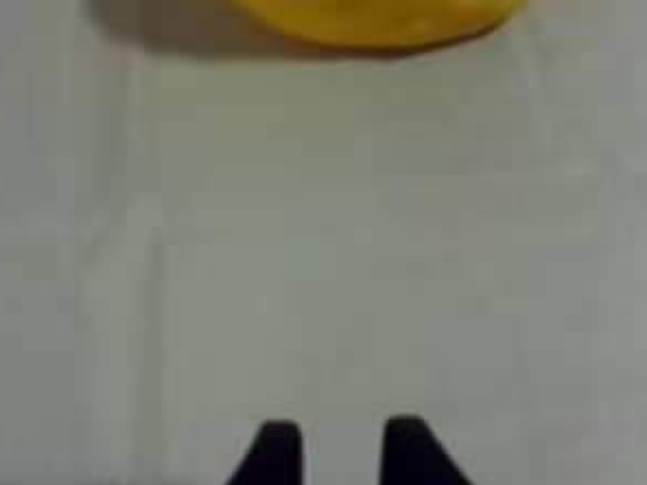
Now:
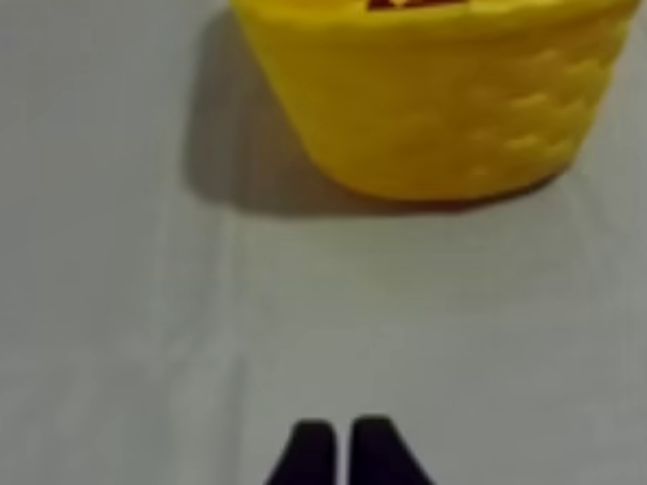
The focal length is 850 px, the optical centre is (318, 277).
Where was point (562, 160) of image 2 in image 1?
[515, 6]
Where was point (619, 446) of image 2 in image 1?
[555, 360]
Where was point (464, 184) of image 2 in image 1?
[404, 36]
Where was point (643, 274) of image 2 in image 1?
[594, 152]
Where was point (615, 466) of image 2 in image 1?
[549, 382]
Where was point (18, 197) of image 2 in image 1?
out of view
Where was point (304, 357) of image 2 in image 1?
[227, 240]
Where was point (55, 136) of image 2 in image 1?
out of view
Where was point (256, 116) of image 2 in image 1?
out of view
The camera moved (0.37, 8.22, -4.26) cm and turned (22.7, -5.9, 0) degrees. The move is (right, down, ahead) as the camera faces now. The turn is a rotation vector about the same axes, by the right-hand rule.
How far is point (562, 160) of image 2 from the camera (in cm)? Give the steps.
Match in image 1: (515, 6)
Lens distortion: too large to triangulate
Estimated depth ≈ 40.2 cm
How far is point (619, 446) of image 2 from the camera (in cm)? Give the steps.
Match in image 1: (555, 360)
Lens distortion: too large to triangulate
Estimated depth ≈ 30.7 cm
